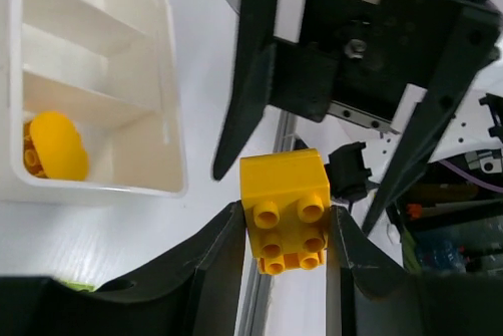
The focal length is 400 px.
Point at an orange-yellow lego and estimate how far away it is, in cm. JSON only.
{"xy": [286, 198], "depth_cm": 13.9}
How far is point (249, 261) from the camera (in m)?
0.54
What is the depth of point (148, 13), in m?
0.40
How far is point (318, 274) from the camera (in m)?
0.69
